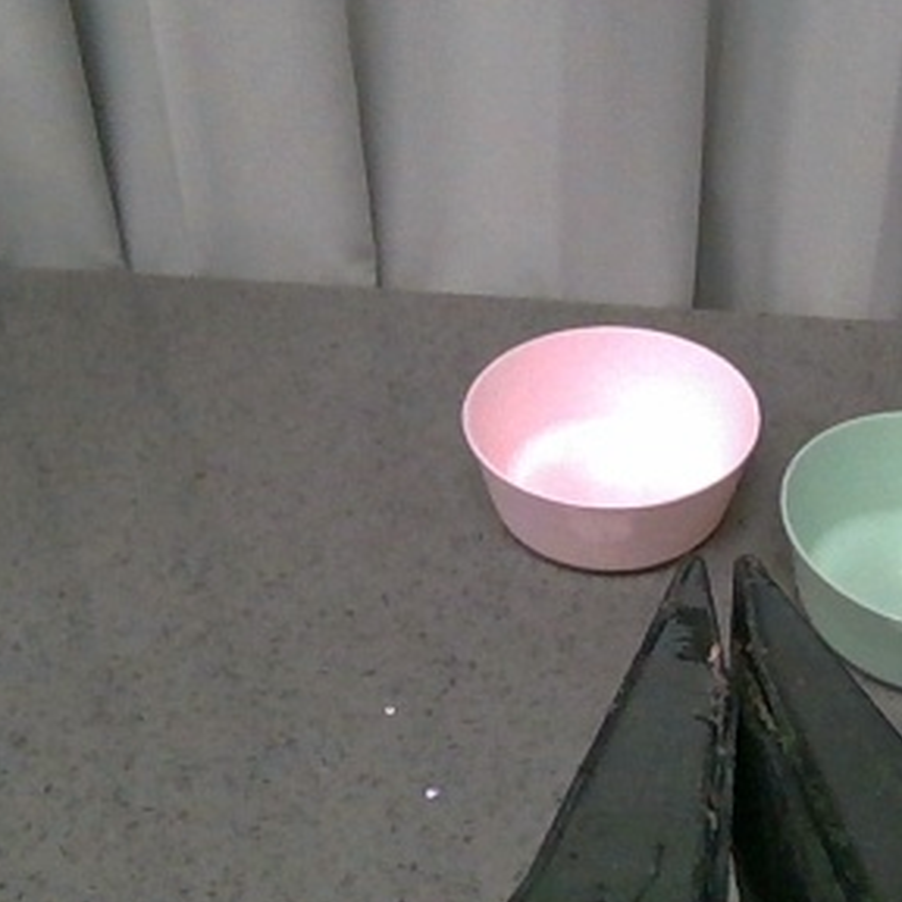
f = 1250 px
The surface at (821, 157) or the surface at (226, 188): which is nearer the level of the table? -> the surface at (226, 188)
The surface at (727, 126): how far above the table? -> approximately 3.7 inches
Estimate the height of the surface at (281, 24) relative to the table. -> approximately 5.9 inches
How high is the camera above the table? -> approximately 13.6 inches
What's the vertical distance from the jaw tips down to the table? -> approximately 10.8 inches
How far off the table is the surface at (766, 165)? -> approximately 2.9 inches
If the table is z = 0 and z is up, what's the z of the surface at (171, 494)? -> approximately 0.0 inches
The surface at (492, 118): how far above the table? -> approximately 4.0 inches
